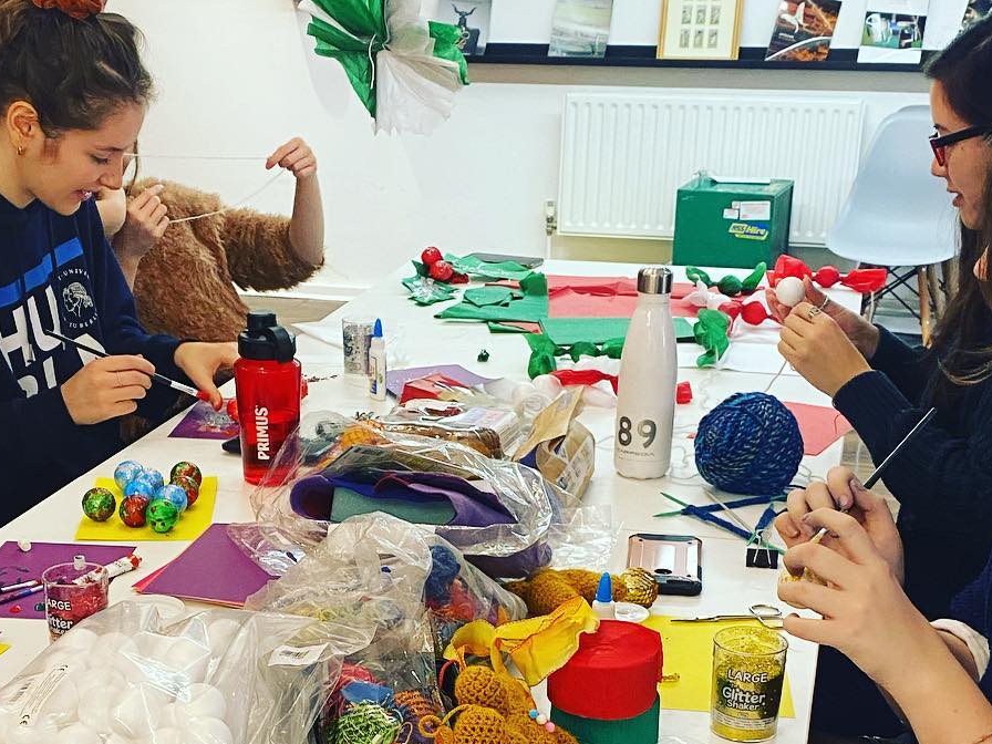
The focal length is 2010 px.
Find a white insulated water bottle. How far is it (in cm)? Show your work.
Location: (648, 380)
Opposite edges: (639, 475), (658, 266)
Span in pixels = √((658 − 639)² + (475 − 266)²) = 210 px
True span ≈ 22.6 cm
Distance = focal length × true span ÷ span in pixels = 2010 × 22.6 ÷ 210 = 216.3 cm
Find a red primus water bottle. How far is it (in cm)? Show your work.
Location: (267, 395)
Opposite edges: (267, 310), (267, 482)
Span in pixels = 482 − 310 = 172 px
True span ≈ 17.8 cm
Distance = focal length × true span ÷ span in pixels = 2010 × 17.8 ÷ 172 = 208.0 cm
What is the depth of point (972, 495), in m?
1.974
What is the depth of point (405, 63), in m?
2.554
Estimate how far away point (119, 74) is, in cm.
207.4
